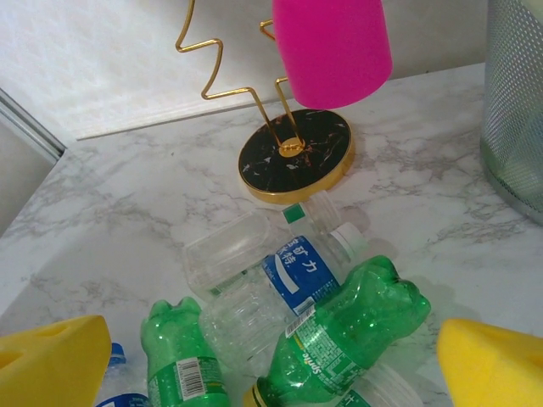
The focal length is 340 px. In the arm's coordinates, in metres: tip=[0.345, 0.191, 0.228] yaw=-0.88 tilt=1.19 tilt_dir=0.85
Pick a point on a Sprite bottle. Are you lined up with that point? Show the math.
Sprite bottle: at (339, 335)
Going straight down, the gripper lands: below the image
Error right in the image ≈ -0.009 m
Error up in the image ≈ 0.052 m
Image right, in the arm's axes = (cos(yaw), sin(yaw)) = (cos(-0.88), sin(-0.88)) = (0.637, -0.771)
Image up, in the arm's axes = (-sin(yaw), cos(yaw)) = (0.771, 0.637)
Move = error right × image right + error up × image up = -0.009 × (0.637, -0.771) + 0.052 × (0.771, 0.637) = (0.034, 0.040) m
Target = tip + move = (0.345, 0.191) + (0.034, 0.040) = (0.379, 0.231) m
Distance to move = √(0.034² + 0.040²) = 0.052 m
Lined up (within 0.02 m)? 0.052 ≥ 0.02, so no
